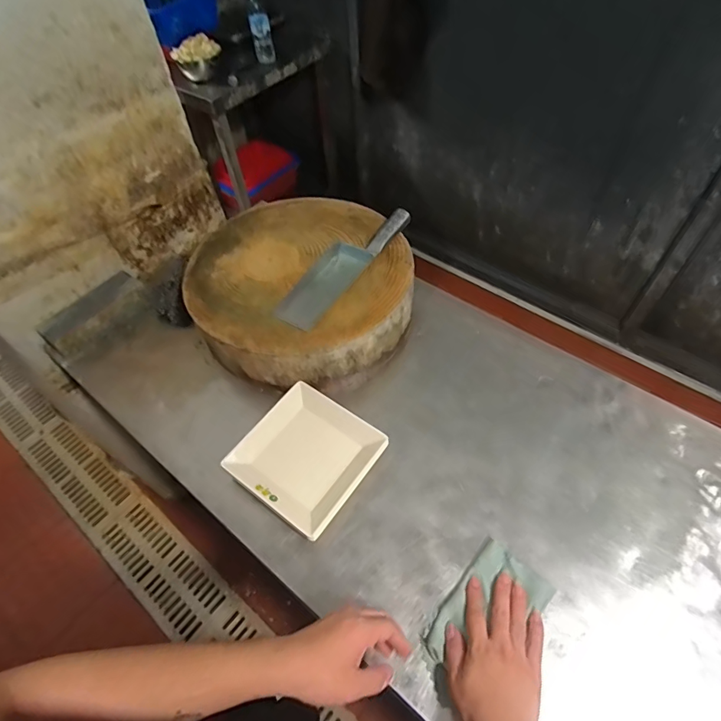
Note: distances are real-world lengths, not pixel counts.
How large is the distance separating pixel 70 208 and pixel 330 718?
137.0cm

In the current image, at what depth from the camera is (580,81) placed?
147.4 centimetres

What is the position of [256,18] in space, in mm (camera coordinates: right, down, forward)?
(-364, -1194, 1578)

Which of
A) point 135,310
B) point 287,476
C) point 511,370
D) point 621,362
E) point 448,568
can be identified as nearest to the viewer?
point 448,568

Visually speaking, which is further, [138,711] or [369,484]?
[369,484]

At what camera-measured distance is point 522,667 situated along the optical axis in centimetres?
50.3

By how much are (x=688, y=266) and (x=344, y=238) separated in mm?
1280

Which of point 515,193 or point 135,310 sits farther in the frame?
point 515,193

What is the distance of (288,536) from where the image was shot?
2.178 ft

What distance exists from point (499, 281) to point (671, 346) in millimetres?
729

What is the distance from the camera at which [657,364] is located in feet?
6.111

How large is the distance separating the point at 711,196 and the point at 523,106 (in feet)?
2.217

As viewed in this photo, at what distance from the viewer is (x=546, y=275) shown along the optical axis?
1.956 meters

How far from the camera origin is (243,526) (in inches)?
27.11

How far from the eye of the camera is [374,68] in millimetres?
1774

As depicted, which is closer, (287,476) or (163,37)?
(287,476)

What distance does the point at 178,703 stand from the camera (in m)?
0.399

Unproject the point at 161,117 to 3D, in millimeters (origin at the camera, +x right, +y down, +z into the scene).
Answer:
(-387, -473, 879)

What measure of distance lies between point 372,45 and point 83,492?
2007mm

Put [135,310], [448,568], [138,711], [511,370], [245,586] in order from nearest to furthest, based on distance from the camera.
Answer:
[138,711]
[448,568]
[511,370]
[135,310]
[245,586]

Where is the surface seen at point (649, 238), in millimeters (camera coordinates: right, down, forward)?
(983, -416, 1535)

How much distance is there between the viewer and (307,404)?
0.761 meters

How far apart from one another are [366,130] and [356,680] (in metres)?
2.059
